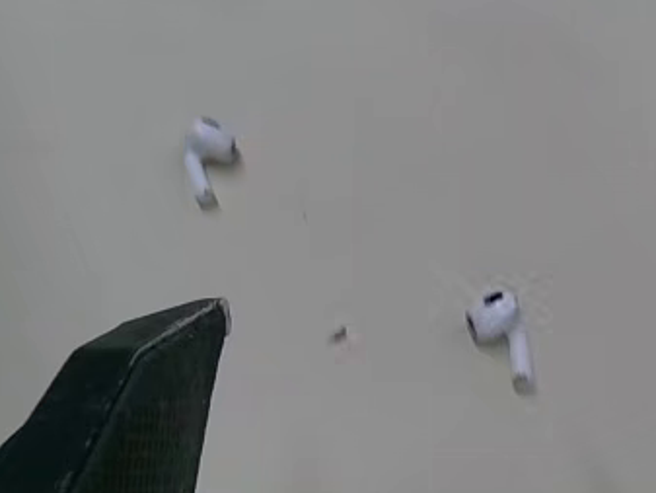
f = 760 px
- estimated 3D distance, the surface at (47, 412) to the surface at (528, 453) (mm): 157
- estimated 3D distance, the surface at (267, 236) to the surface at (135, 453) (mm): 172
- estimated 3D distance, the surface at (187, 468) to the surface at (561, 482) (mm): 136
